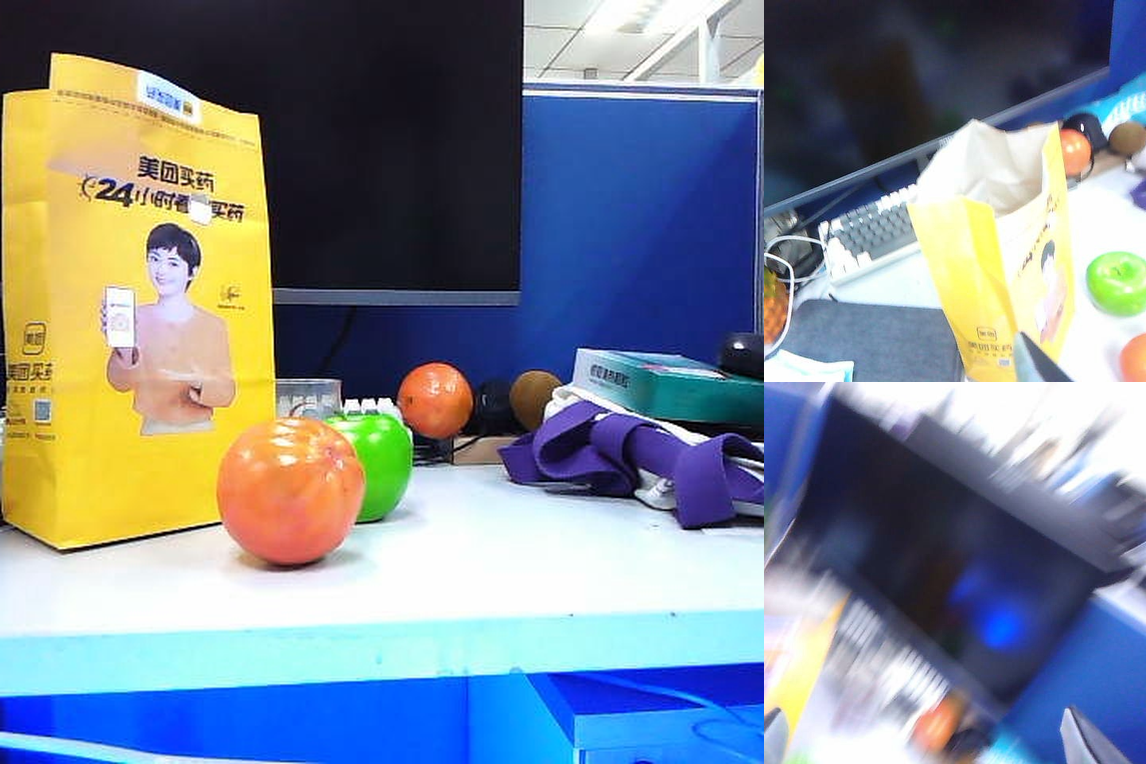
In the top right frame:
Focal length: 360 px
> how much distance between gripper fingers and the apple at (1120, 282)
(a) 107 cm
(b) 68 cm
(c) 43 cm
(d) 168 cm
(c) 43 cm
